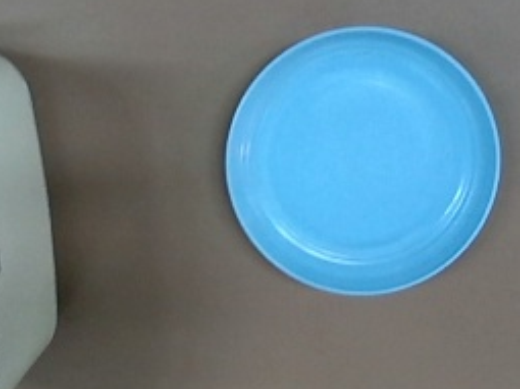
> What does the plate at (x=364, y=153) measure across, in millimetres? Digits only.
200
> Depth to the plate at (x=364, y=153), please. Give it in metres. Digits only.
0.590
